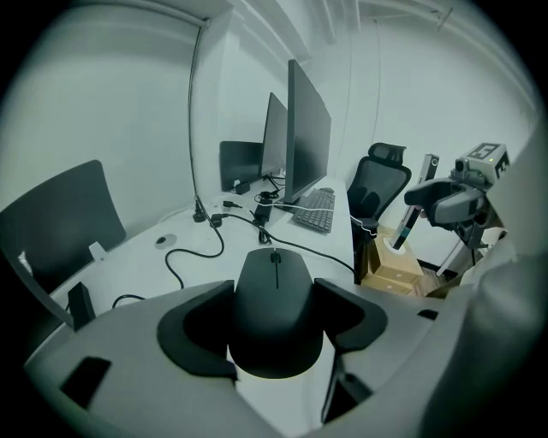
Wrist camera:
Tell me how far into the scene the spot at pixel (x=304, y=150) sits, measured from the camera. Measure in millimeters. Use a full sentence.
In this image, the depth of the spot at pixel (x=304, y=150) is roughly 300 millimeters.
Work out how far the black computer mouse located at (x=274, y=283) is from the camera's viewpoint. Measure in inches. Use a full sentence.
Measured from the camera, the black computer mouse located at (x=274, y=283) is 3.6 inches away.
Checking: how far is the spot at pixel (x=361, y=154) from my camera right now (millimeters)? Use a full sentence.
The spot at pixel (x=361, y=154) has a depth from the camera of 1093 millimeters.
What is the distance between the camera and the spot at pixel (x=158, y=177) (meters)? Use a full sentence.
The spot at pixel (x=158, y=177) sits 0.482 meters from the camera.
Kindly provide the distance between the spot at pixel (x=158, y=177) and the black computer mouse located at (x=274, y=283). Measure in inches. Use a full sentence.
The 3D distance between the spot at pixel (x=158, y=177) and the black computer mouse located at (x=274, y=283) comes to 28.6 inches.
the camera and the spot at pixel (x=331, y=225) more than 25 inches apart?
no
